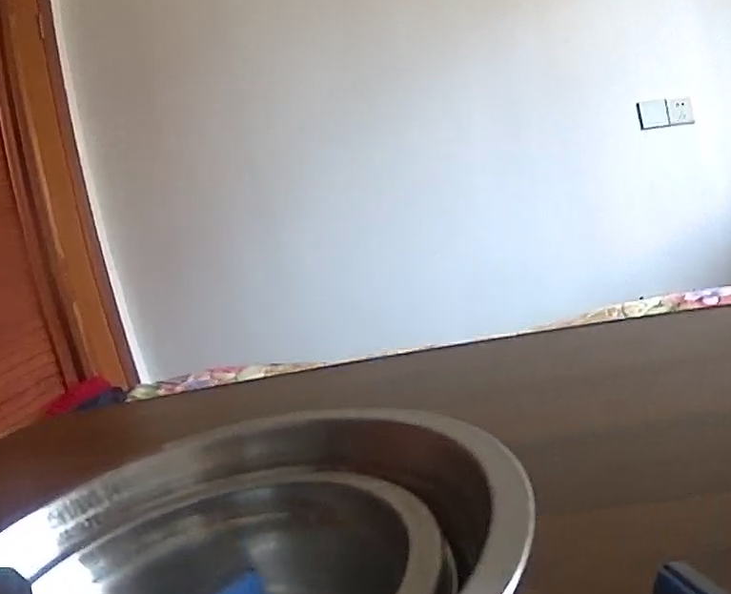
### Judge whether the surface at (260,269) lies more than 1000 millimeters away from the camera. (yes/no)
yes

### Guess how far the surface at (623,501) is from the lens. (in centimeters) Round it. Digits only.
23

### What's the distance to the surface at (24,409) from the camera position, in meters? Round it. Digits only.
1.28

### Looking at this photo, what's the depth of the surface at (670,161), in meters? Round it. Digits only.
1.94

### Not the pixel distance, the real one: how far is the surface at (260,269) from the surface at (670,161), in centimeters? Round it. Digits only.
134

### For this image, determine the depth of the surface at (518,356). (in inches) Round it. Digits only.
17

